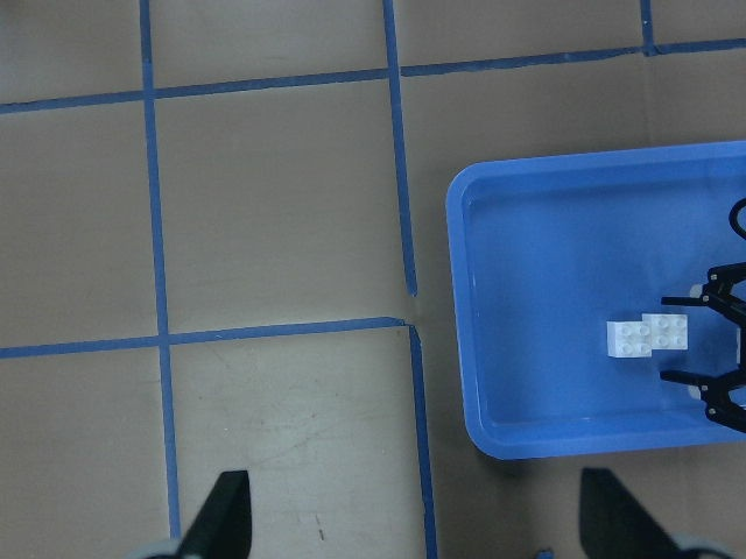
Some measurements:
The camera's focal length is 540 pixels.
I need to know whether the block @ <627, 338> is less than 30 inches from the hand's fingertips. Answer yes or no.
Yes.
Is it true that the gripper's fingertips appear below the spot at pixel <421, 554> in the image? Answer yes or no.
No.
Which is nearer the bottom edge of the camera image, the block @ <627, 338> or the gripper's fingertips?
The gripper's fingertips.
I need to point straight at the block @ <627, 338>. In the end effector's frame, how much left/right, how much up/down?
Right 8.4 inches; down 1.2 inches.
